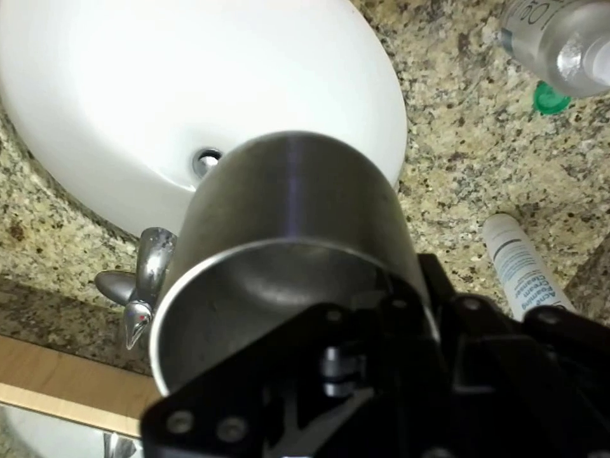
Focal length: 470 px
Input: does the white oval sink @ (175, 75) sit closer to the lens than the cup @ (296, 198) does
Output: Nope.
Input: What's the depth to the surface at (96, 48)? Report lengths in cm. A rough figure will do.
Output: Approximately 45 cm.
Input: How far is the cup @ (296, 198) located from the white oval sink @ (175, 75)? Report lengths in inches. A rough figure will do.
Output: Estimated: 14 in.
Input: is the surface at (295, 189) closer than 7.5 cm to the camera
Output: Nope.
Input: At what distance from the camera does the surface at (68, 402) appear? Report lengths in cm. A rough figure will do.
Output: Close to 48 cm.
